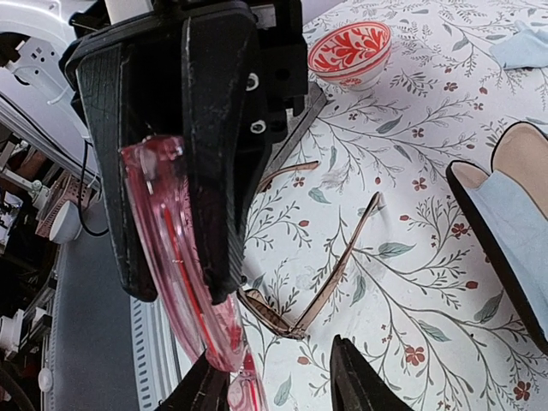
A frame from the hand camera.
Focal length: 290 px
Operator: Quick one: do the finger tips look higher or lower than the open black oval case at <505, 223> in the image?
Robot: lower
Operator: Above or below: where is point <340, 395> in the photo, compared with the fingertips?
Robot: below
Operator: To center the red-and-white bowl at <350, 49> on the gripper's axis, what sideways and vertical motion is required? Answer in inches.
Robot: 4.1 to the right, 5.1 up
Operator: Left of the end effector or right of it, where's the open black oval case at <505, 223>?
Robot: right
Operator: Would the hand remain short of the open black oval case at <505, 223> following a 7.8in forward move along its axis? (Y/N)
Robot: N
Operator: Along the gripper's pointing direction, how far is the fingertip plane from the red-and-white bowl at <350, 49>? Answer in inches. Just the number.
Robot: 13.8
